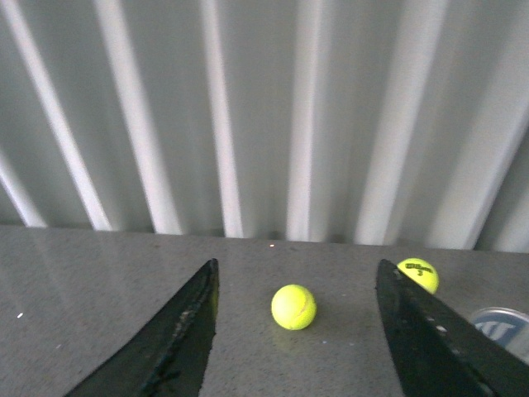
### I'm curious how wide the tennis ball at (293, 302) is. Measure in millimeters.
roughly 67 mm

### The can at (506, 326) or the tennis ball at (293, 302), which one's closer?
It looks like the can is nearer.

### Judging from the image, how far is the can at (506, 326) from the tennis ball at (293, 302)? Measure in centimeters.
Just about 26.0 cm.

